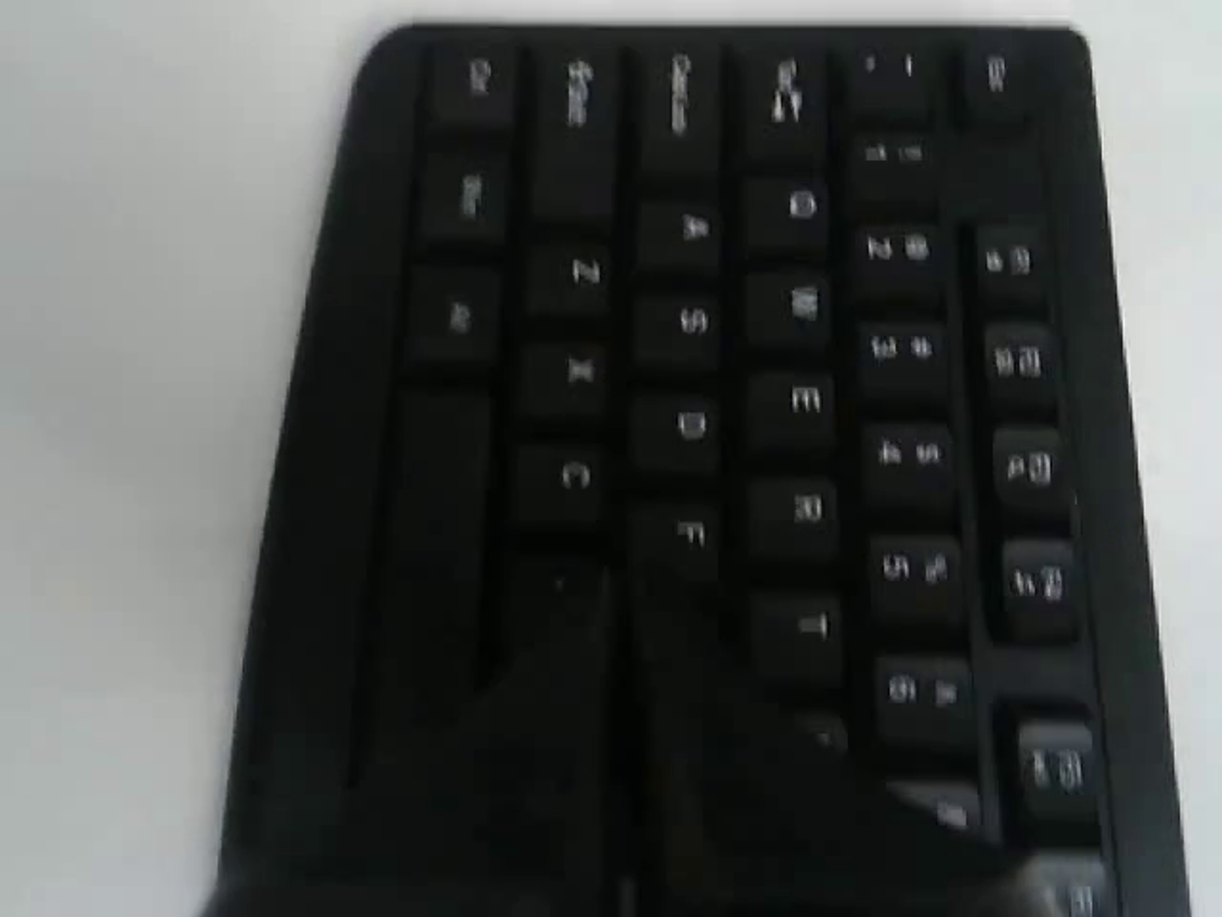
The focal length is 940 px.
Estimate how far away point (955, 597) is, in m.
0.15
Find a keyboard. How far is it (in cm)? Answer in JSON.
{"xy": [739, 310], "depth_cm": 16.2}
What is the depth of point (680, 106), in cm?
17.2
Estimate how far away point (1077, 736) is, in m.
0.14
